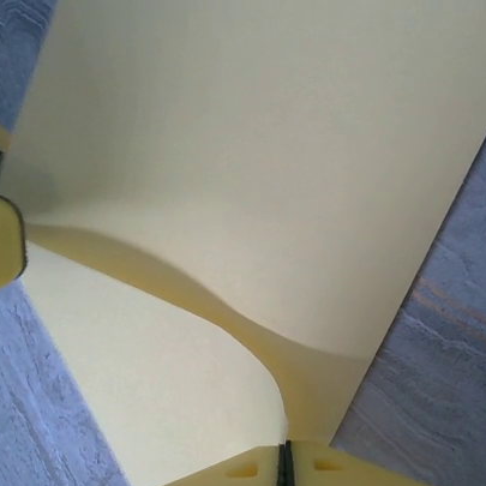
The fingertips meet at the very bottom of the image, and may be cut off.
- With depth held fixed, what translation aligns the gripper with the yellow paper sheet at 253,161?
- 0.7 centimeters left, 5.4 centimeters up
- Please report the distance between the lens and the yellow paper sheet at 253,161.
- Approximately 10.1 centimeters
